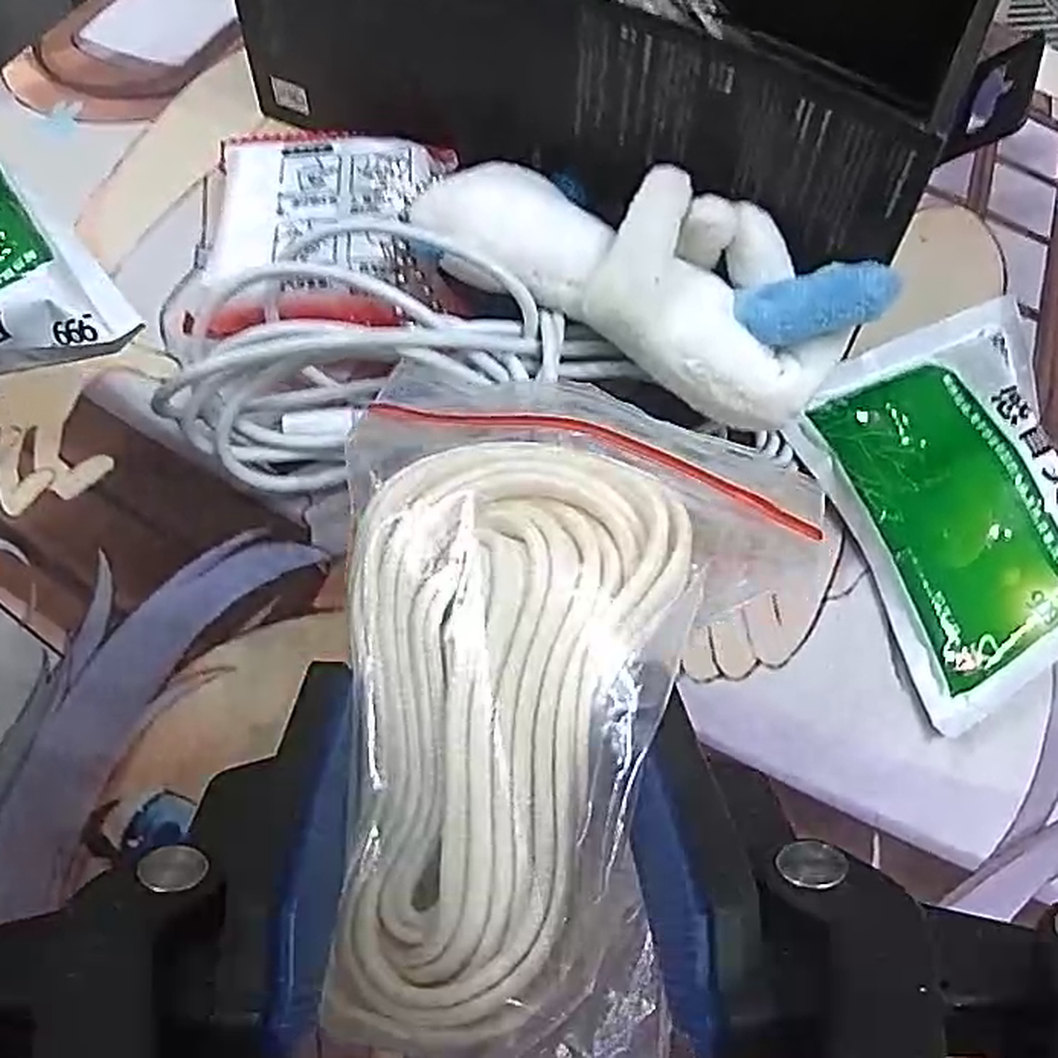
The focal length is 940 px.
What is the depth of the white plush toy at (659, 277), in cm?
18.2
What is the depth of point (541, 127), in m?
0.196
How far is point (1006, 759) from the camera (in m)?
0.159
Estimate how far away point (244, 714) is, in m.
0.168
